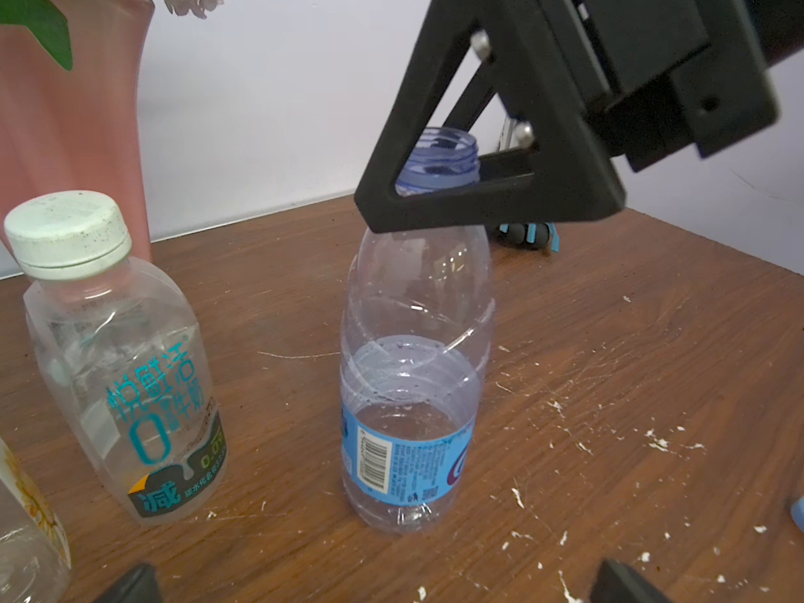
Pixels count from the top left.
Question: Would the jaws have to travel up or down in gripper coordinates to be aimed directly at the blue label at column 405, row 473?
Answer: Down.

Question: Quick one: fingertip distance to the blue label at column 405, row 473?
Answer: 0.114 meters.

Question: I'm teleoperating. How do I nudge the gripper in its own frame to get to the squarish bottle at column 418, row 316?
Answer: 0.019 meters to the right, 0.016 meters up, 0.090 meters forward.

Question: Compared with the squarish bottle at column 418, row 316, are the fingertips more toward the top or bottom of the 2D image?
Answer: Bottom.

